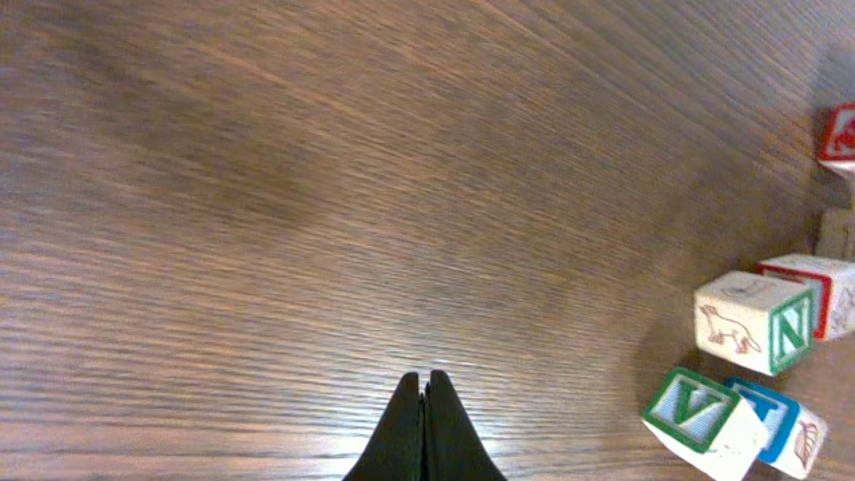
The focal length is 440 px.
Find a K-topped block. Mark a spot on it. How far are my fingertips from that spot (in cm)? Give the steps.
Where the fingertips would meet: at (425, 394), depth ≈ 9.5 cm
K-topped block: at (755, 309), depth ≈ 17.0 cm
Ahead = object depth - fingertip depth = 17.0 - 9.5 = 7.5 cm
Right of the fingertips ≈ 13.0 cm
Down from the fingertips ≈ -0.7 cm
Distance = sqrt(ahead^2 + right^2 + down^2) = sqrt(7.5^2 + 13.0^2 + (-0.7)^2) = 15.0 cm
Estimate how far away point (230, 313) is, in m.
0.120
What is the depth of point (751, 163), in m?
0.196
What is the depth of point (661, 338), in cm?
19.0
